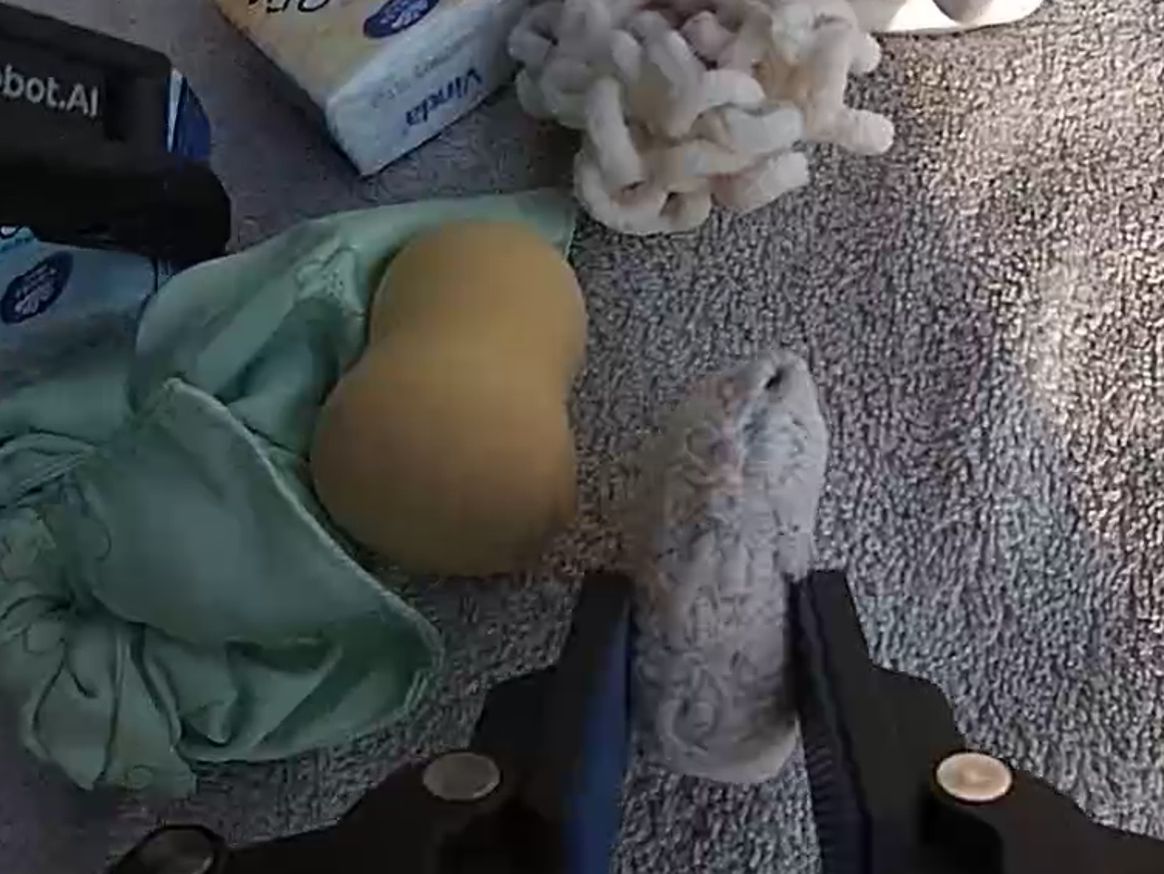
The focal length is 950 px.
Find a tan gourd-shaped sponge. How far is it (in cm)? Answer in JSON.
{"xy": [462, 416], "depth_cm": 12.7}
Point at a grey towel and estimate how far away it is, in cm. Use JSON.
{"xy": [725, 571], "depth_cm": 10.7}
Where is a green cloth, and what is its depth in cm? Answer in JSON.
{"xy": [200, 525], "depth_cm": 10.1}
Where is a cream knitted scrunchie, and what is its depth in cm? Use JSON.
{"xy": [694, 61], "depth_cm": 15.5}
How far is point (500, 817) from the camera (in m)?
0.07
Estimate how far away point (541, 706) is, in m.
0.09
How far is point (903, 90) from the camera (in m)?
0.19
